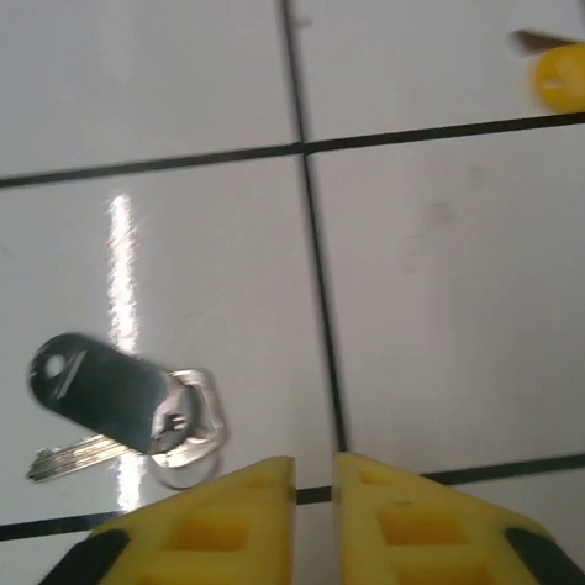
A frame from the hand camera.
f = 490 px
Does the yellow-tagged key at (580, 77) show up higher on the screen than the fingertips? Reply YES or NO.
YES.
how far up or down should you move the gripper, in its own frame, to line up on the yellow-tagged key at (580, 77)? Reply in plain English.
Estimate: 2.7 in up.
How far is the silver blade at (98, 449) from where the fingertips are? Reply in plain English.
The fingertips are 2.7 in from the silver blade at (98, 449).
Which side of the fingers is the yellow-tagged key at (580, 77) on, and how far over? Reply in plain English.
3.2 in right or so.
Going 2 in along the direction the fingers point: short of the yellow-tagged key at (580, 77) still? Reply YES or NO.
YES.
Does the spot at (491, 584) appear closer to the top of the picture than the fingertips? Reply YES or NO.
NO.
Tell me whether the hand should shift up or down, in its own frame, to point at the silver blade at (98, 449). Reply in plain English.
For pointing at the silver blade at (98, 449), the required vertical shift in gripper coordinates is down.
